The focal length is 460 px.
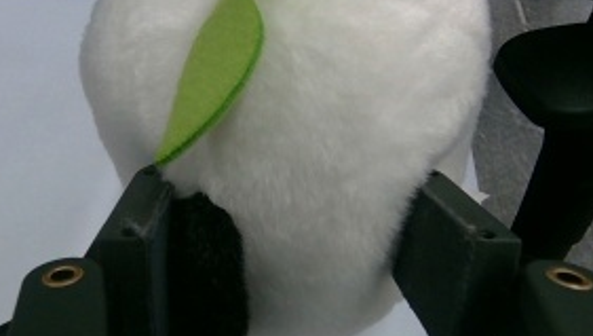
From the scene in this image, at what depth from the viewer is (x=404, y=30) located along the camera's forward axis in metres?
0.108

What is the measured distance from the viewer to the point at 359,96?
4.19 inches

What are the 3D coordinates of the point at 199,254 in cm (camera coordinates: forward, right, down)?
(8.6, -1.8, 1.6)

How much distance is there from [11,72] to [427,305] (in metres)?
0.387

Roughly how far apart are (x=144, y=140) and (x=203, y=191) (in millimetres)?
21

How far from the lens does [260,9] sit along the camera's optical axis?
0.100m

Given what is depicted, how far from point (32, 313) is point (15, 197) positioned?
0.278 meters

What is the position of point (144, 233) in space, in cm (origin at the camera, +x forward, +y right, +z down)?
(7.2, -2.5, 1.1)

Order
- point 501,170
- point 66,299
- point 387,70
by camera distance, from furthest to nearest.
1. point 501,170
2. point 387,70
3. point 66,299

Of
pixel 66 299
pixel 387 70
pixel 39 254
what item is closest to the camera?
pixel 66 299

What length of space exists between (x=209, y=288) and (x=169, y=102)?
0.048 m

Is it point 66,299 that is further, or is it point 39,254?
point 39,254

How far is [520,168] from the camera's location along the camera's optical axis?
1.217 metres

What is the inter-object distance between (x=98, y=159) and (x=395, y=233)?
270mm

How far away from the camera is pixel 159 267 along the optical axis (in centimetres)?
7.9

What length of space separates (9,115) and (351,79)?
322 mm

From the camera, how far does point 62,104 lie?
338mm

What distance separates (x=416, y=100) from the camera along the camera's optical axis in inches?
4.23

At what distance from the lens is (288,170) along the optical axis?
94 millimetres

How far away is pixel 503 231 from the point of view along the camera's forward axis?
7.9 cm

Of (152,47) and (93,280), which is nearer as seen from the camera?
(93,280)

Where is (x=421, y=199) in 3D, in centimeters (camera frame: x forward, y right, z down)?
(9.1, 2.4, 0.6)

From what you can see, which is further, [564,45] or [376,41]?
[564,45]
